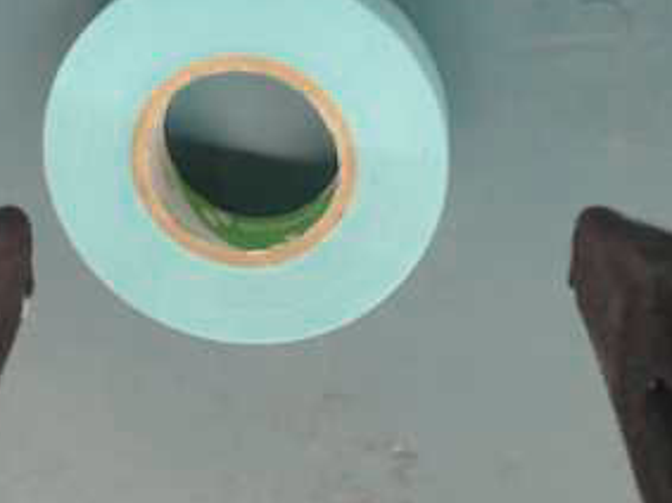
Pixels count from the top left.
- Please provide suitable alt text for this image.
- A pale turquoise roll of tape rests on a grey surface between two dark gripper fingers.
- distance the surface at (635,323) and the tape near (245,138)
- Roughly 8.3cm.
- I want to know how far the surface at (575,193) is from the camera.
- Its depth is about 20.9cm.
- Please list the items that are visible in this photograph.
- A roll of light turquoise tape, two dark gripper fingers and a grey surface are visible.
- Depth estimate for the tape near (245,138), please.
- Looks like 21.0cm.
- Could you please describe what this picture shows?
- The picture shows a roll of pale turquoise tape with a tan core lying on a scuffed grey surface, with a dark gripper finger at either side of the frame.
